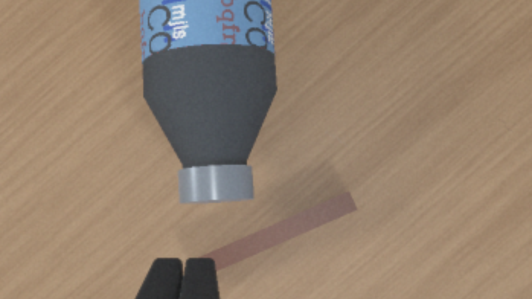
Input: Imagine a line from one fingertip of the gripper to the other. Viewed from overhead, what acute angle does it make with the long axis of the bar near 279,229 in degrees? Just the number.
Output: 23
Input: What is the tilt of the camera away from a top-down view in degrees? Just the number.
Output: 7
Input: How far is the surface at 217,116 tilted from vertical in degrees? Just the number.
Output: 60
